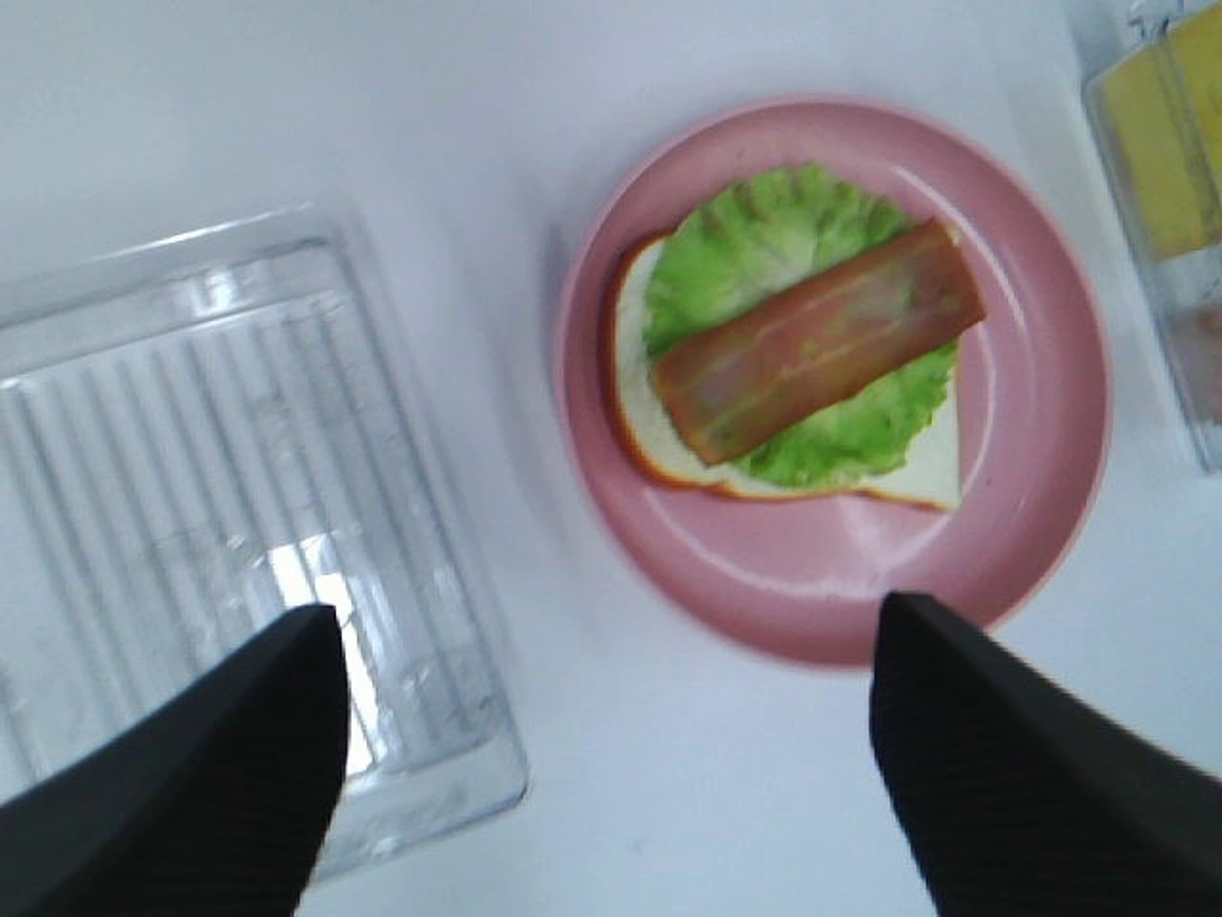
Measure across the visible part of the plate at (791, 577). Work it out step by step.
Physical span: about 19.8 cm
Edge pixels: (577, 460), (1089, 292)
Span in pixels = sqrt((1089 - 577)^2 + (460 - 292)^2) = 539 px
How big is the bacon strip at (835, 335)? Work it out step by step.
Physical span: about 12.1 cm
Edge pixels: (671, 418), (967, 270)
Span in pixels = sqrt((967 - 671)^2 + (418 - 270)^2) = 331 px
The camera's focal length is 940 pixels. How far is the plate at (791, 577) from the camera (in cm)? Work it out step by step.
Distance = focal length * physical span / span in pixels = 940 * 19.8 / 539 = 34.5 cm
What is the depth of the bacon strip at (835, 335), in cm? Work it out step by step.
Distance = focal length * physical span / span in pixels = 940 * 12.1 / 331 = 34.4 cm
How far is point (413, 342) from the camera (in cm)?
33.6
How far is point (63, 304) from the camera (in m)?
0.313
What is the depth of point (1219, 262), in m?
0.350
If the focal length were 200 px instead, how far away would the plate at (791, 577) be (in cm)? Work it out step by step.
Distance = focal length * physical span / span in pixels = 200 * 19.8 / 539 = 7.3 cm
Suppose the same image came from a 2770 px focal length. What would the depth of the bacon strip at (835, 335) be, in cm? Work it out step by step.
Distance = focal length * physical span / span in pixels = 2770 * 12.1 / 331 = 101.3 cm
